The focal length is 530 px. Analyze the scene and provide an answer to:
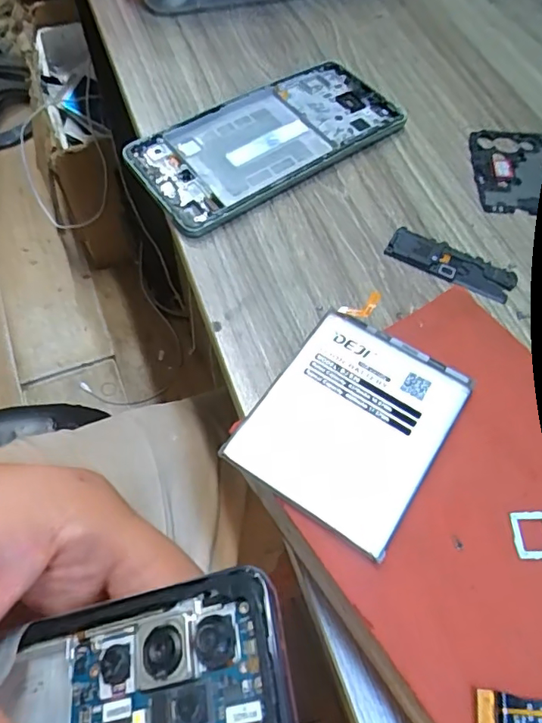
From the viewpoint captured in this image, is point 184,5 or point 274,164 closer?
point 274,164

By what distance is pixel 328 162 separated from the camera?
30.0cm

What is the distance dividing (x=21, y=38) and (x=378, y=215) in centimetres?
113.4

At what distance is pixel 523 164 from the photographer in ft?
1.01

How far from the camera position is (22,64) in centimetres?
137.7

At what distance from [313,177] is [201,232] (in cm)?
7.3

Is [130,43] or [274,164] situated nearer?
[274,164]

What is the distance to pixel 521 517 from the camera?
0.17 meters

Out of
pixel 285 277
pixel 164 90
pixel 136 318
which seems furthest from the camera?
pixel 136 318

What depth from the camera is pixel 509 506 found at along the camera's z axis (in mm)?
178

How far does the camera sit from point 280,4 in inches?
14.78

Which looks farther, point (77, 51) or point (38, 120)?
point (77, 51)

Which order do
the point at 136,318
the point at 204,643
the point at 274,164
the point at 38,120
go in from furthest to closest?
1. the point at 136,318
2. the point at 38,120
3. the point at 274,164
4. the point at 204,643

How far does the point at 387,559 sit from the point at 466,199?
21.3 centimetres

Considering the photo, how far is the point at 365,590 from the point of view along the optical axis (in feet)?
0.53

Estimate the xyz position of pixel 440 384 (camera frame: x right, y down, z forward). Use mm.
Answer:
(61, 8, 192)

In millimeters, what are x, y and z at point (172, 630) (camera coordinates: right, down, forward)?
(-23, 62, 123)

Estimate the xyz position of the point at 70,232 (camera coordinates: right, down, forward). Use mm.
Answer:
(-412, -265, 1086)

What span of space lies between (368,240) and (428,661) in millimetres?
197

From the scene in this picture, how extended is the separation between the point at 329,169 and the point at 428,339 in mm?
140

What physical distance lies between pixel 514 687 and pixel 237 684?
3.51 inches

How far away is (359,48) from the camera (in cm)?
35.9

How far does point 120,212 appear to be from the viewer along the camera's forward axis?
968 millimetres
